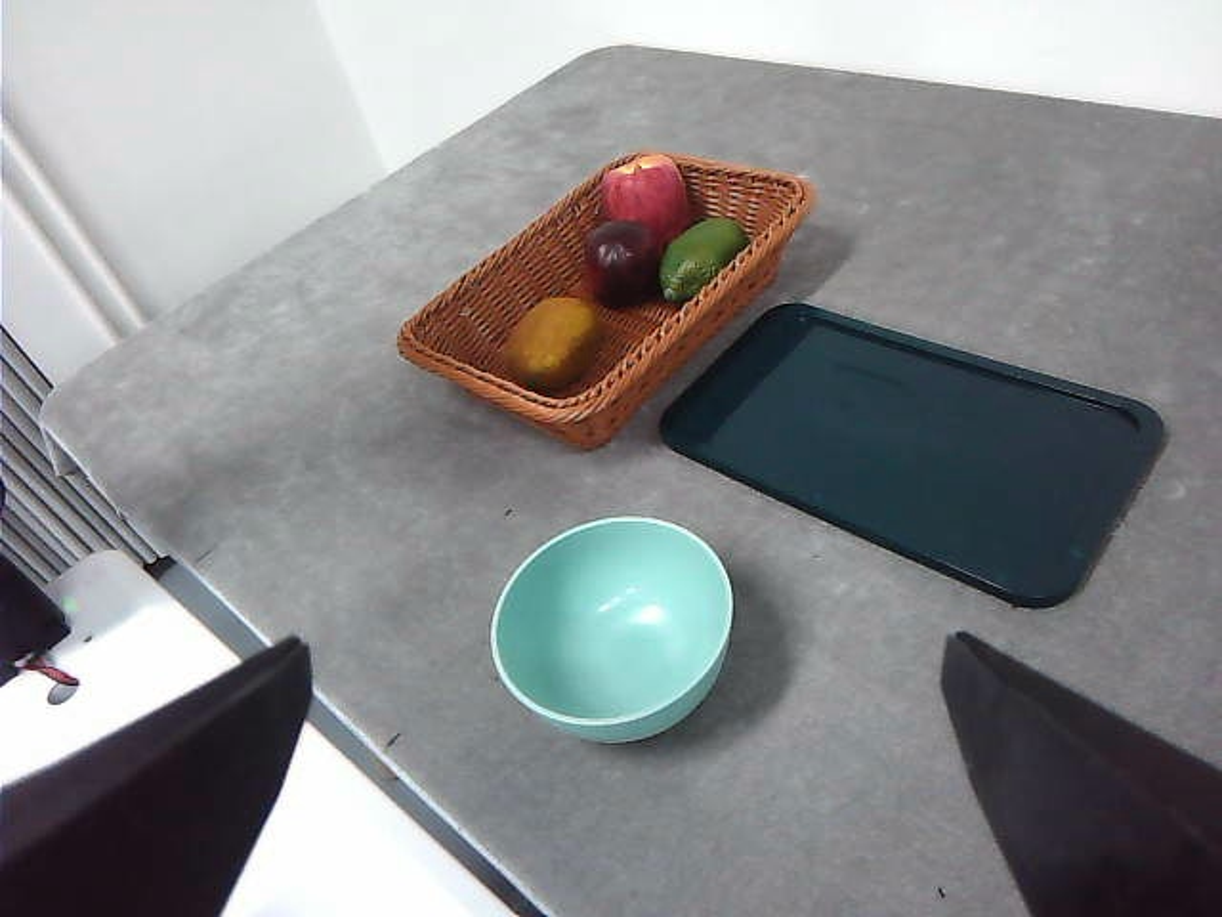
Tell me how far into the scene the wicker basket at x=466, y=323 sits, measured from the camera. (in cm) 64.5 centimetres
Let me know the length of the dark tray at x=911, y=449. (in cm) 27.1 centimetres
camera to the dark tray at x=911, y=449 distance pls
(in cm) 52.0 centimetres
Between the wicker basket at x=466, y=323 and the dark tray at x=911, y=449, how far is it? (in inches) 13.0 inches
